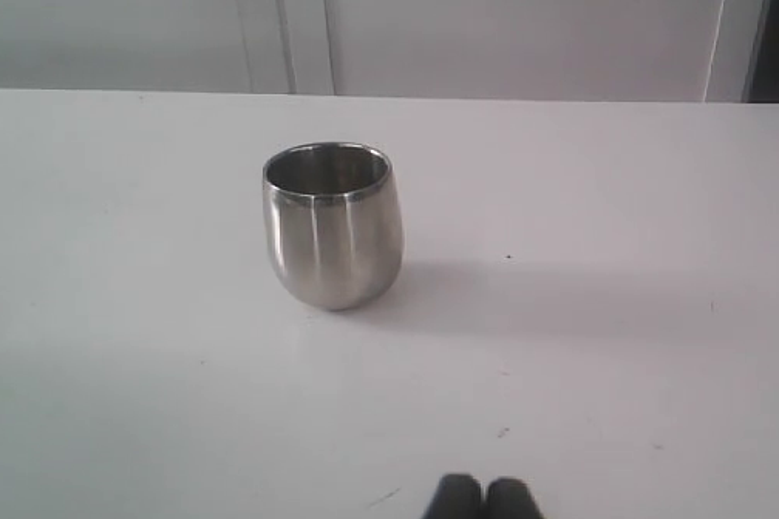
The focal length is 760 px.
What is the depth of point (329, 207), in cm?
38.8
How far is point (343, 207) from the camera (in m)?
0.390
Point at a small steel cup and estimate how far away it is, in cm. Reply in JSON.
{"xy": [316, 252], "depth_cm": 40.1}
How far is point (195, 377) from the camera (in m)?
0.390
